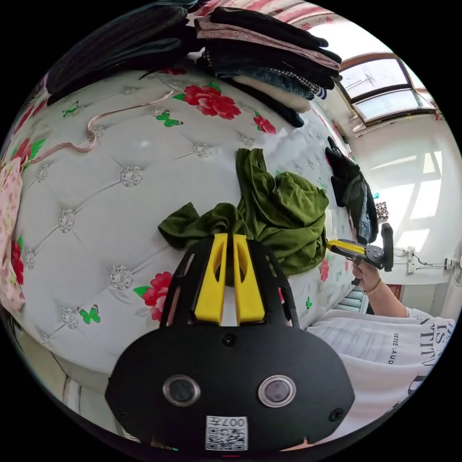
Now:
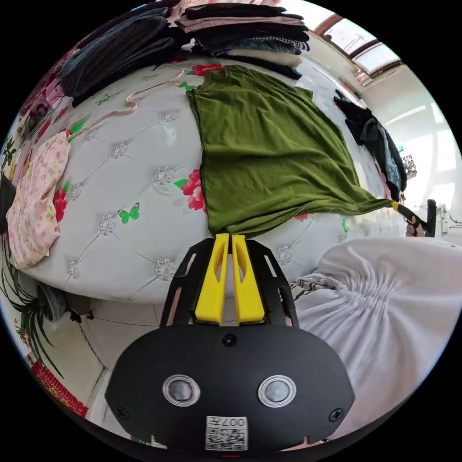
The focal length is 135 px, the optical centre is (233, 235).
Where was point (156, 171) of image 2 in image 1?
[111, 269]
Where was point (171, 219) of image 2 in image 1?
[135, 328]
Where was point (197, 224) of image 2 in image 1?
hidden
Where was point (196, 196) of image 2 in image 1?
[160, 307]
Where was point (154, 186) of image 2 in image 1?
[111, 290]
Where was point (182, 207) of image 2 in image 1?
[145, 318]
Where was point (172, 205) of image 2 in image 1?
[133, 314]
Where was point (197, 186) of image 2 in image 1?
[160, 295]
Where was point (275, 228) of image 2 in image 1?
hidden
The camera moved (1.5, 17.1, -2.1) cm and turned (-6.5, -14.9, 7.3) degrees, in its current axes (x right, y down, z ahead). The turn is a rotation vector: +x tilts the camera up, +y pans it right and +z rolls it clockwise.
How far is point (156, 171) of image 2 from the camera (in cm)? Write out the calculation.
In image 1: (111, 269)
Lens distortion: too large to triangulate
Depth ≈ 21.3 cm
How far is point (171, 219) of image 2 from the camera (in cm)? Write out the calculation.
In image 1: (135, 328)
Lens distortion: too large to triangulate
Depth ≈ 21.7 cm
